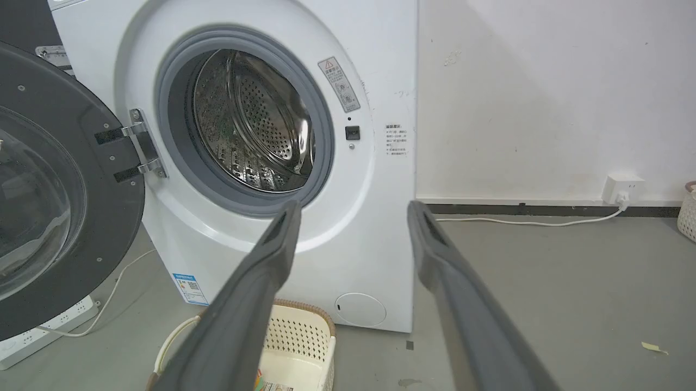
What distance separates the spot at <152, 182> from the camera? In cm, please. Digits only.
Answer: 54.1
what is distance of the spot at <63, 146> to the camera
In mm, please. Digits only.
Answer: 400
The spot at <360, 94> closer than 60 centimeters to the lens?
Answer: yes
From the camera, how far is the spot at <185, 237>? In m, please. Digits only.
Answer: 0.590
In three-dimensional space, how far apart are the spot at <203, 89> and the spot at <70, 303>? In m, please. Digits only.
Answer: 0.466
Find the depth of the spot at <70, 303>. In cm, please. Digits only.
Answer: 45.6
